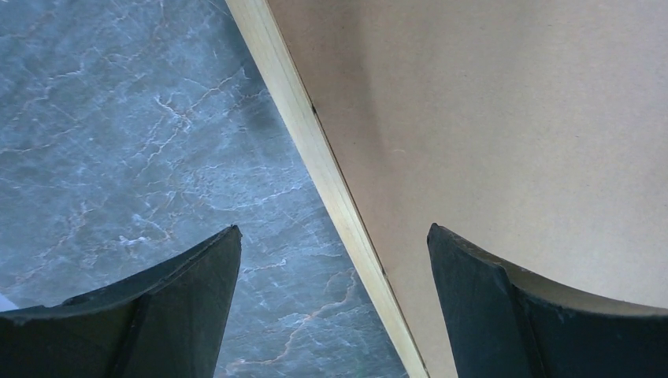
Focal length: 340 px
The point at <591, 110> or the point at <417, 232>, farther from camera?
point at <417, 232>
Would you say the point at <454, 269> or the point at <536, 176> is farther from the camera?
point at <536, 176>
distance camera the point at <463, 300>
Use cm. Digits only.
10.9
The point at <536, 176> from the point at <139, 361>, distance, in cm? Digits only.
20.3
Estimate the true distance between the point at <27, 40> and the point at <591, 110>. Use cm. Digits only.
27.7
